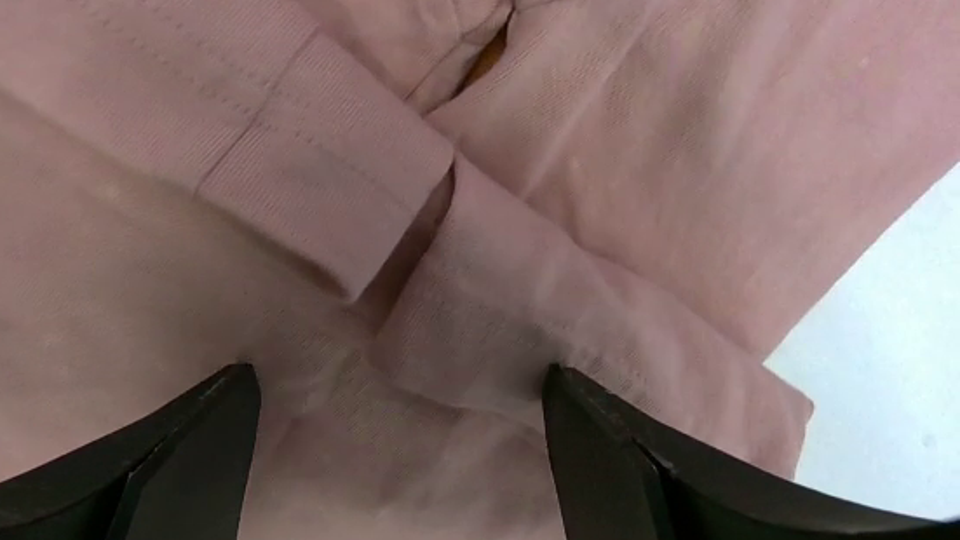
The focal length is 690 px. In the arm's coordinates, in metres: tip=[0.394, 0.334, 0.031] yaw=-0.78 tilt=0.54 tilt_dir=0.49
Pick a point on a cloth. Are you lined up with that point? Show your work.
Cloth: pixel (141, 164)
Where the gripper would land: (396, 380)
Error right in the image ≈ -0.047 m
Error up in the image ≈ 0.049 m
Image right, in the arm's axes = (cos(yaw), sin(yaw)) = (cos(-0.78), sin(-0.78)) = (0.711, -0.703)
Image up, in the arm's axes = (-sin(yaw), cos(yaw)) = (0.703, 0.711)
Move = error right × image right + error up × image up = -0.047 × (0.711, -0.703) + 0.049 × (0.703, 0.711) = (0.001, 0.068) m
Target = tip + move = (0.394, 0.334) + (0.001, 0.068) = (0.395, 0.402) m
Length of the move = √(0.001² + 0.068²) = 0.068 m
Lined up (within 0.02 m)? 0.068 ≥ 0.02, so no
